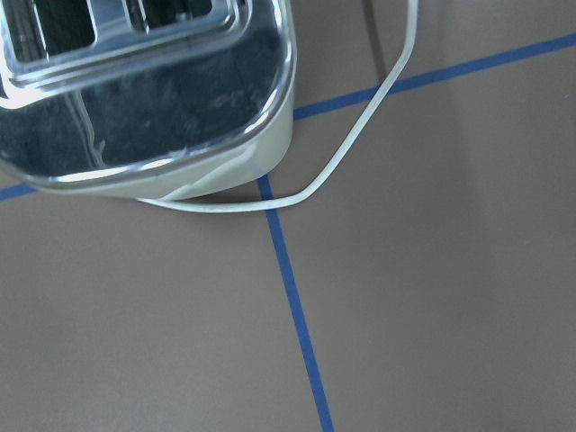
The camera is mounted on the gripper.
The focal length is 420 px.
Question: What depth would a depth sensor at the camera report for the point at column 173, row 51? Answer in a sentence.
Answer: I'd estimate 17.9 cm.

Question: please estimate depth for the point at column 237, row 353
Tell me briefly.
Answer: Depth: 36.5 cm.

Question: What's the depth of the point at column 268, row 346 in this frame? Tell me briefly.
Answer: 36.5 cm.

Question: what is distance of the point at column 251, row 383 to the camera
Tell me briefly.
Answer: 36.5 cm from the camera.

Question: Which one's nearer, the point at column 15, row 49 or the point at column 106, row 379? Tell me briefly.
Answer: Closer: the point at column 15, row 49

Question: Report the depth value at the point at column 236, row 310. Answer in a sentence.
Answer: It's roughly 36.5 cm from the lens.

